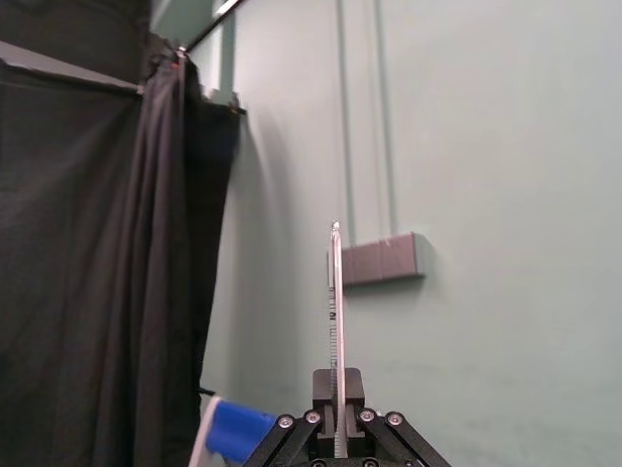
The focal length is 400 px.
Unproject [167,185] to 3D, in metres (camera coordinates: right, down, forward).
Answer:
(-0.394, -0.133, 1.095)

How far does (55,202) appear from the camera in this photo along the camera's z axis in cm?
117.5

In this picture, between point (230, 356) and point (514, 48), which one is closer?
point (514, 48)

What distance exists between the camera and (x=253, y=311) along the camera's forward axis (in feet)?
4.302

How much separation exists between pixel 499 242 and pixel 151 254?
831mm

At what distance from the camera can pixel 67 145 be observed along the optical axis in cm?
122.2

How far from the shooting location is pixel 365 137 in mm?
1006

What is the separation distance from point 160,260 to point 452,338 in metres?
0.728

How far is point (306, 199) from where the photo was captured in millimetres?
1162

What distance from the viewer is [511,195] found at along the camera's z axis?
70.8cm

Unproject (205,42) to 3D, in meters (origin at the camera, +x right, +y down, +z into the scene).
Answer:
(-0.467, -0.842, 1.752)

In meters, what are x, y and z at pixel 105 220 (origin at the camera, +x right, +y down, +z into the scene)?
(-0.639, -0.041, 1.229)

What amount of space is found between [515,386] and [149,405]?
787mm

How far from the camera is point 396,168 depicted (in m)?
0.918

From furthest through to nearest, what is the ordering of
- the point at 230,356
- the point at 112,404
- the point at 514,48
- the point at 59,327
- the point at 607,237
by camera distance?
the point at 230,356 → the point at 59,327 → the point at 112,404 → the point at 514,48 → the point at 607,237

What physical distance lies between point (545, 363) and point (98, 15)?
3349mm

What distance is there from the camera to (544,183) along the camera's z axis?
0.667 meters

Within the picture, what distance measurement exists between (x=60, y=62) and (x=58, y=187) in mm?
1928

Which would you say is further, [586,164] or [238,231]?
[238,231]

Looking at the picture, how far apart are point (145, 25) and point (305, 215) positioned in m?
2.637

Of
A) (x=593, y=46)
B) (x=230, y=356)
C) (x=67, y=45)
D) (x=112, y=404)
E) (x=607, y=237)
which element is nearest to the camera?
(x=607, y=237)

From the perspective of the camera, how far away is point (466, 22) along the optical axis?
82.3 cm

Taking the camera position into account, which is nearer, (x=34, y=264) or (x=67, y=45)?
(x=34, y=264)
